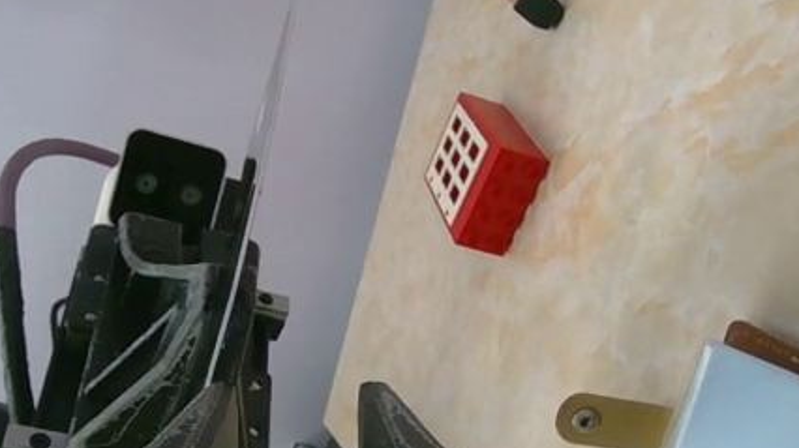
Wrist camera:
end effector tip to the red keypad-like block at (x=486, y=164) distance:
33.4 cm.
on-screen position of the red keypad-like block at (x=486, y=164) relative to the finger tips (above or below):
Above.
